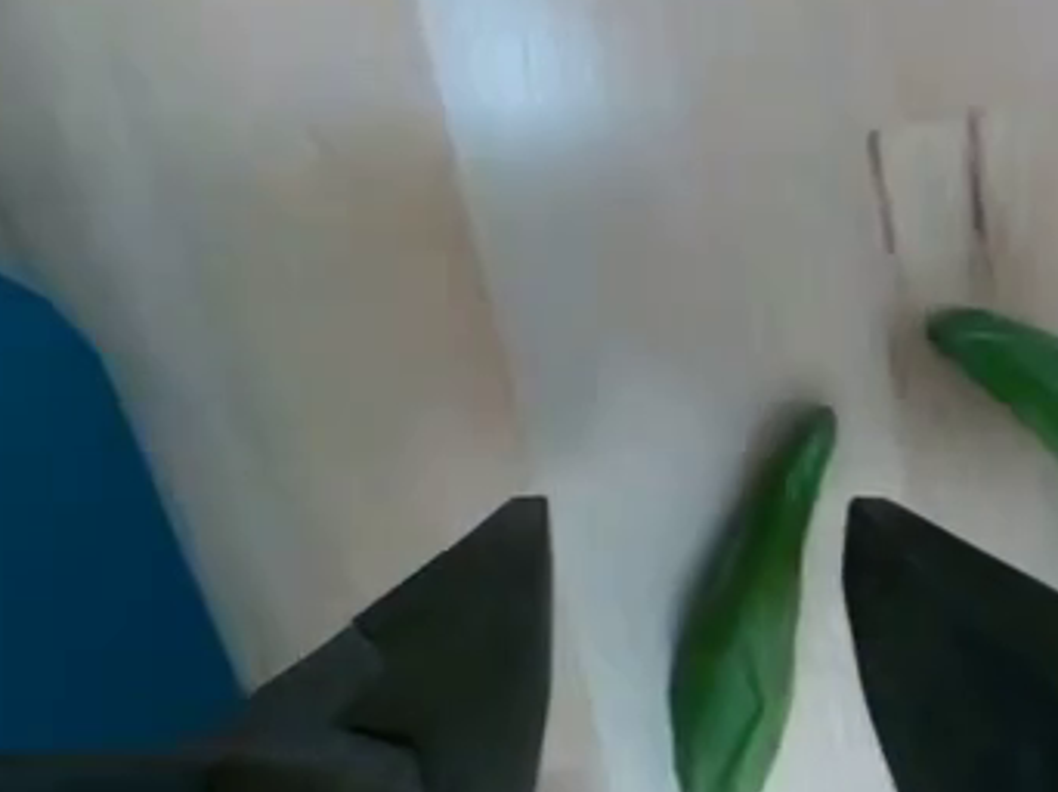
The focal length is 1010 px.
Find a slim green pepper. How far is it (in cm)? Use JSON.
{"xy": [750, 645], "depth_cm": 12.0}
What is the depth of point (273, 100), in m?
0.11
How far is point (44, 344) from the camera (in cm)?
10.9
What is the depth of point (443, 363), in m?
0.12
